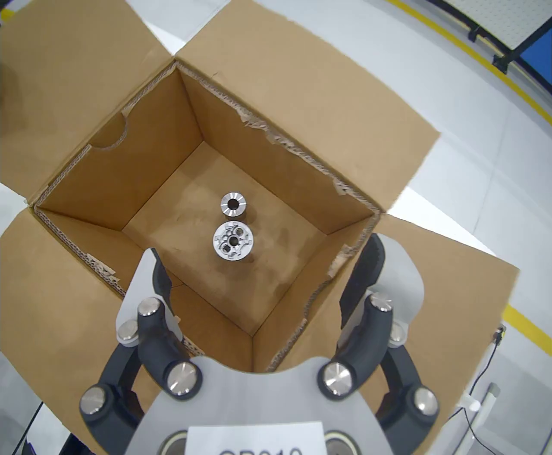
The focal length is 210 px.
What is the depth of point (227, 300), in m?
0.339
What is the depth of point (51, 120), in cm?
18.9
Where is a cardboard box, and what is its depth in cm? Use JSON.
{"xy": [125, 142], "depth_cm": 25.0}
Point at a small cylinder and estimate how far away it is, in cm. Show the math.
Pixel: (233, 203)
Endpoints: (233, 192), (233, 220)
Span in pixels = 220 - 192 = 28 px
Actual span: about 4.3 cm
Distance = focal length * actual span / span in pixels = 210 * 4.3 / 28 = 32.2 cm
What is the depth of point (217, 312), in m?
0.325
